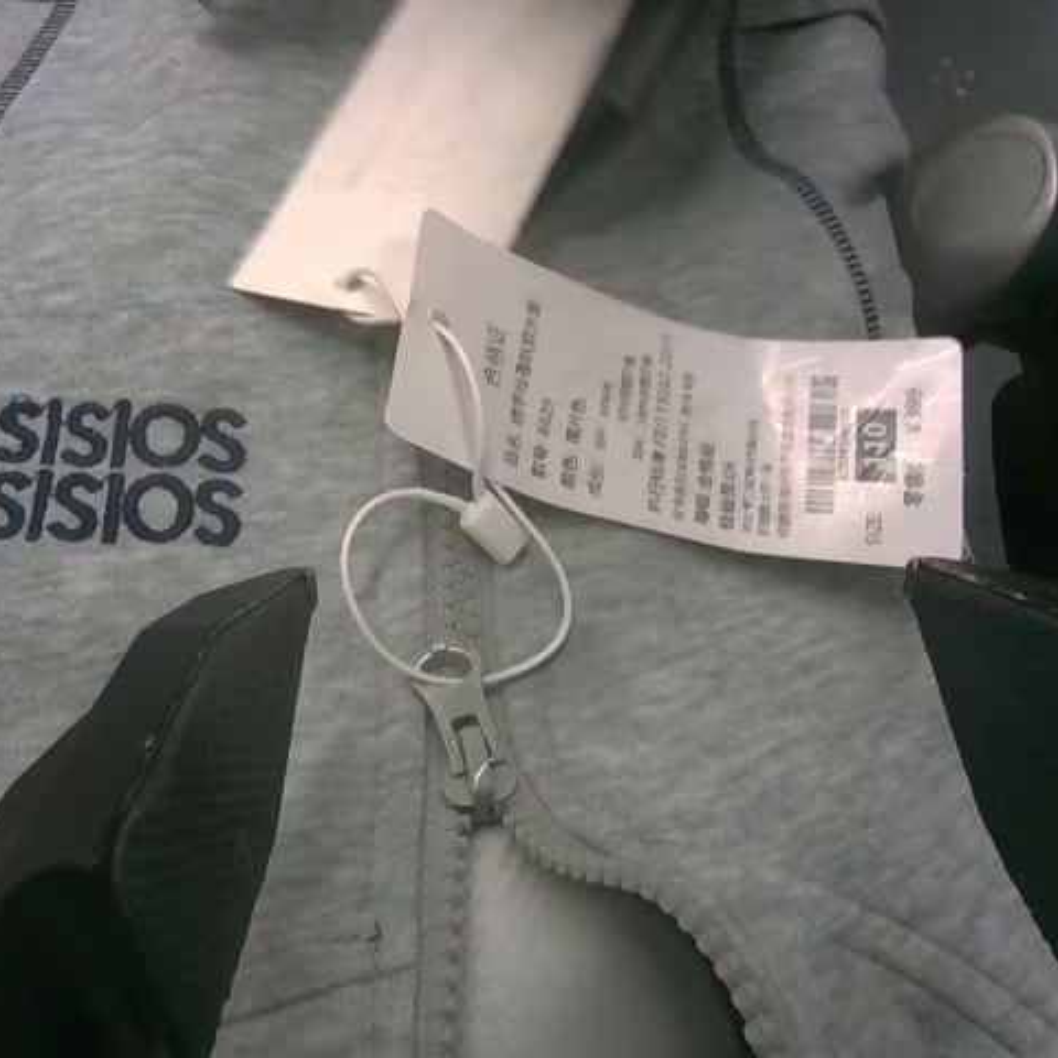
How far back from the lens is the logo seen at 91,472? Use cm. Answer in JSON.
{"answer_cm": 14.0}
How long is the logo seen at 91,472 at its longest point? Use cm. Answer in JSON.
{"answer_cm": 3.5}
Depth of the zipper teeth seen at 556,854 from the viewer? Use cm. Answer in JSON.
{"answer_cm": 12.4}
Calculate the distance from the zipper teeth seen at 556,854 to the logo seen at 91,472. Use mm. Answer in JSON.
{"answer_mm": 94}
